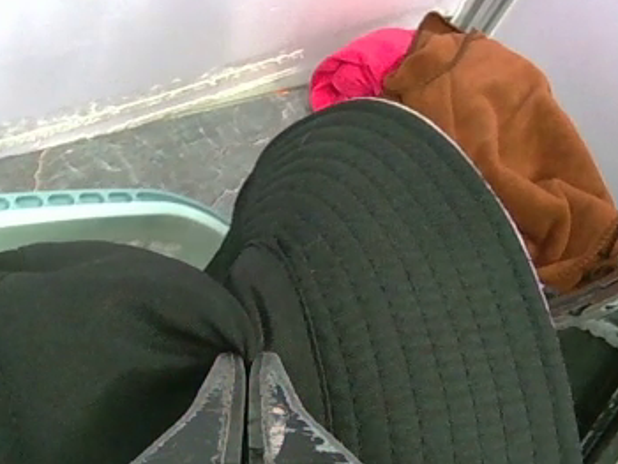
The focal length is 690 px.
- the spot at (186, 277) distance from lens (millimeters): 148
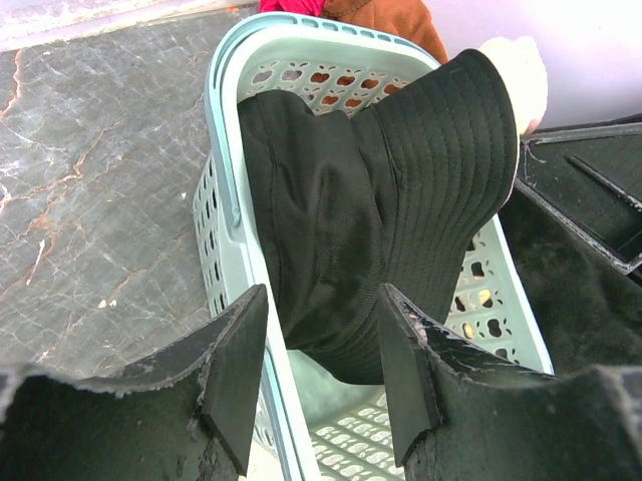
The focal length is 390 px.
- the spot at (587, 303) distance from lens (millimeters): 385
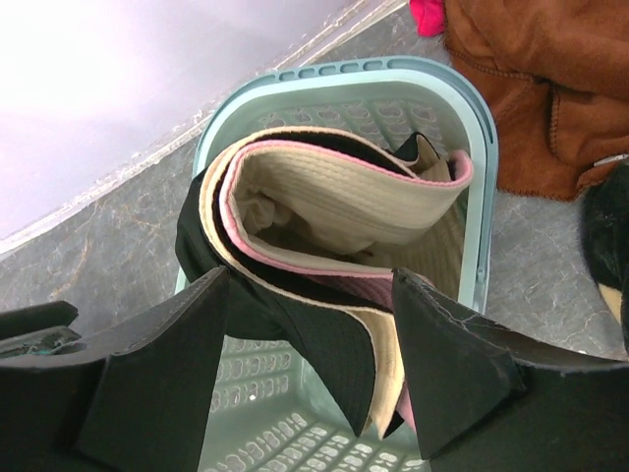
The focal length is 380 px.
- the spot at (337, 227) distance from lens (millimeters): 192
